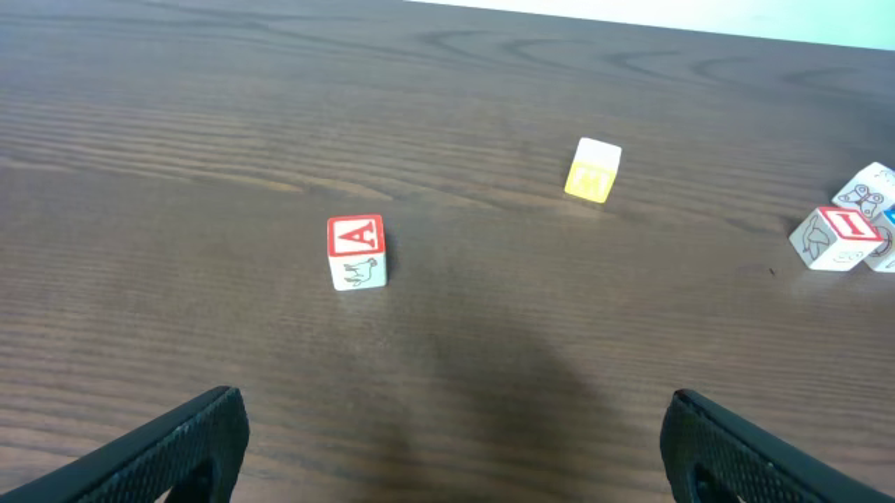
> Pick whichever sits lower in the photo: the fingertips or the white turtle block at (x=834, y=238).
the fingertips
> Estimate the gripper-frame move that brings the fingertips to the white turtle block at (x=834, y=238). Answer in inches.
right 9.5 inches; down 1.7 inches; forward 7.4 inches
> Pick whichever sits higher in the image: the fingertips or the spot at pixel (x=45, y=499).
the fingertips
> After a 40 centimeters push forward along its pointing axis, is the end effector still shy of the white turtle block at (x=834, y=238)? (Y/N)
N
